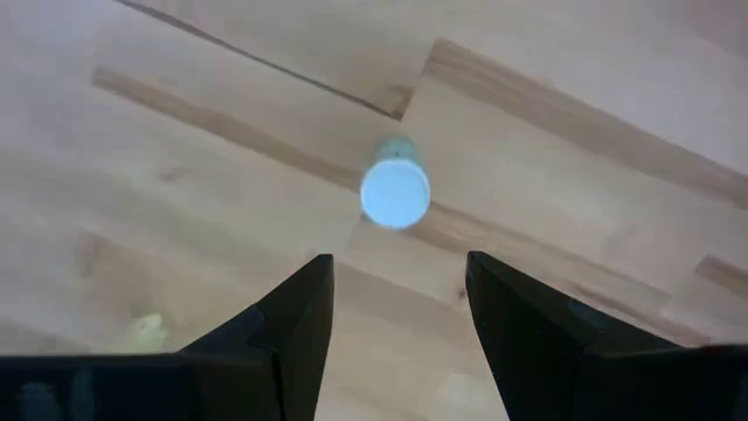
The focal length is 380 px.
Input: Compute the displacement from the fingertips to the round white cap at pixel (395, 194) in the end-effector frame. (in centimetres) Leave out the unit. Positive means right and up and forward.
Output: -0.2, +1.1, +3.8
